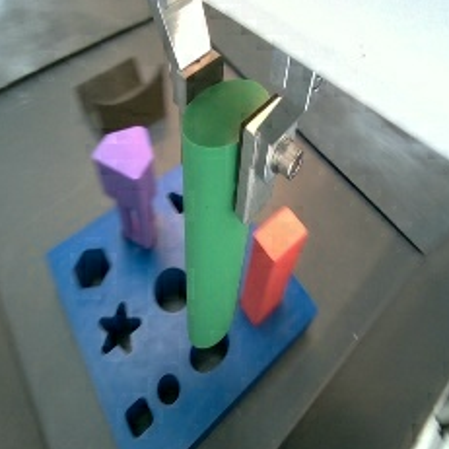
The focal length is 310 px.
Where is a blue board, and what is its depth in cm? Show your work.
Position in the image: (154, 399)
Edges: (68, 239), (236, 401)
Span in the image = sqrt((236 - 68)**2 + (401 - 239)**2) = 233 px
Actual span ~ 24.1 cm
Depth = focal length * actual span / span in the image = 310 * 24.1 / 233 = 32.1 cm
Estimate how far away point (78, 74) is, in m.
0.595
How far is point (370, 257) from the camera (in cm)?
42.8
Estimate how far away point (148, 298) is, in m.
0.341
